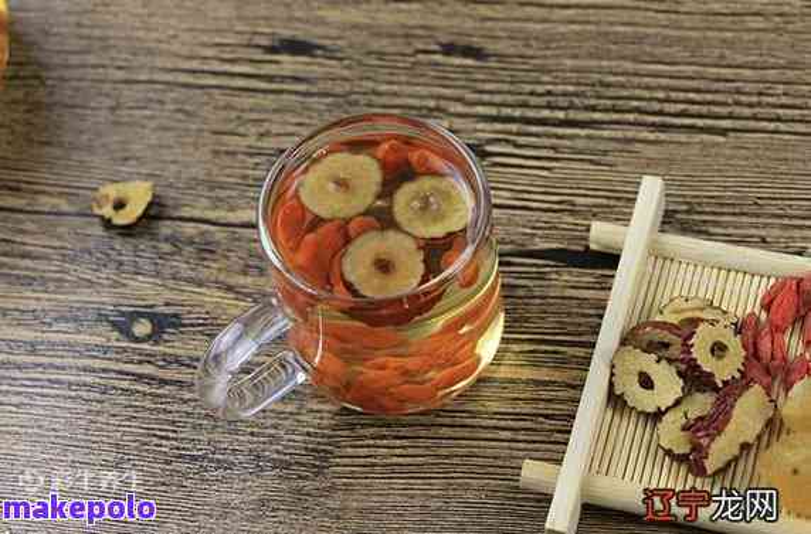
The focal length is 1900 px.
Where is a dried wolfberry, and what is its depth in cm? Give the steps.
Position in the image: (321, 252)
Opposite edges: (306, 279), (336, 221)
Apparent size = √((336 − 306)² + (279 − 221)²) = 65 px
Physical size ≈ 1.9 cm
Distance from the camera = focal length × physical size ÷ apparent size = 1900 × 1.9 ÷ 65 = 55.5 cm
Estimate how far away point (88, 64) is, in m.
0.688
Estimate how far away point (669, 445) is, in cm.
56.1
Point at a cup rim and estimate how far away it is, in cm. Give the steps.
Position in the image: (393, 119)
Opposite edges: (257, 218), (489, 196)
Apparent size = √((489 − 257)² + (218 − 196)²) = 233 px
Physical size ≈ 6.8 cm
Distance from the camera = focal length × physical size ÷ apparent size = 1900 × 6.8 ÷ 233 = 55.5 cm
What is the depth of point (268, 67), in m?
0.680
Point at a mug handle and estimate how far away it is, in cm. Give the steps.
Position in the image: (243, 351)
Opposite edges: (217, 414), (282, 312)
Apparent size = √((282 − 217)² + (414 − 312)²) = 121 px
Physical size ≈ 3.6 cm
Distance from the camera = focal length × physical size ÷ apparent size = 1900 × 3.6 ÷ 121 = 56.5 cm
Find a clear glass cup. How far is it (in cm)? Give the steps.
Position in the image: (356, 325)
Opposite edges: (248, 415), (478, 166)
Apparent size = √((478 − 248)² + (415 − 166)²) = 339 px
Physical size ≈ 10.0 cm
Distance from the camera = focal length × physical size ÷ apparent size = 1900 × 10.0 ÷ 339 = 56.0 cm
